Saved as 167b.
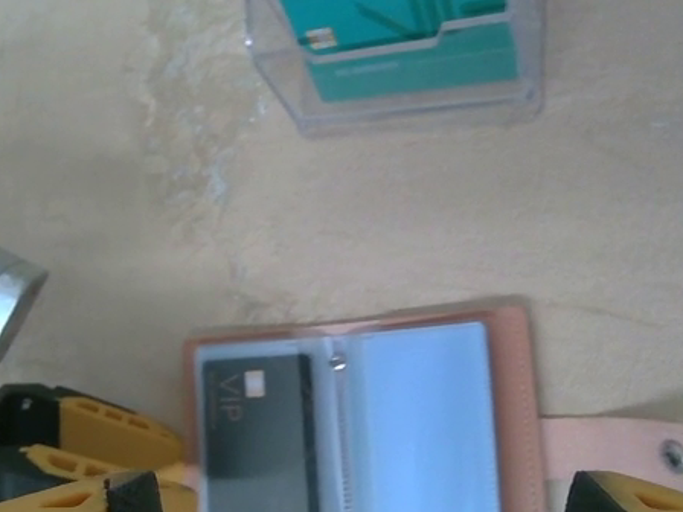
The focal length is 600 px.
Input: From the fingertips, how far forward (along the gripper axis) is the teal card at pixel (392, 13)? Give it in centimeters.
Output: ~17.1 cm
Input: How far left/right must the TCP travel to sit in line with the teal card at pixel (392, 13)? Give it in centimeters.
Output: right 1.0 cm
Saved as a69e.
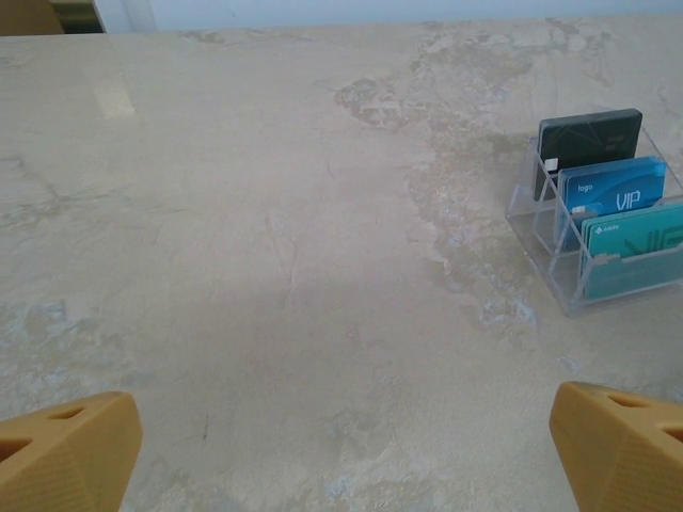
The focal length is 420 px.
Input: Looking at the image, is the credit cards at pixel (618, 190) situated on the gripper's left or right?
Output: right
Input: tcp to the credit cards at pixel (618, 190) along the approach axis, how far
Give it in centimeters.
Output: ~22.1 cm
